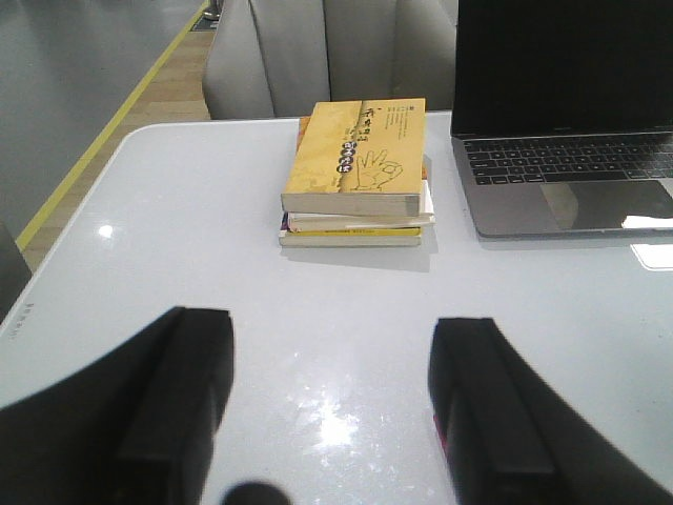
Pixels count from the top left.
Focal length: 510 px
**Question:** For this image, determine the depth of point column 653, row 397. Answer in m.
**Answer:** 0.404 metres.

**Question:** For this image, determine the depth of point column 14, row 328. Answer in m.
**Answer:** 0.496 metres.

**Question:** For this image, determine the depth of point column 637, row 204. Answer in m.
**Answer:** 0.570 metres.

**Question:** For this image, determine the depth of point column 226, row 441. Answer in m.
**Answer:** 0.396 metres.

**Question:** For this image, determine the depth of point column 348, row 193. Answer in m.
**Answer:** 0.523 metres.

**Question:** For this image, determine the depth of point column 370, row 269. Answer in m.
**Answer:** 0.530 metres.

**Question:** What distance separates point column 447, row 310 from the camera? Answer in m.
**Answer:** 0.482 metres.

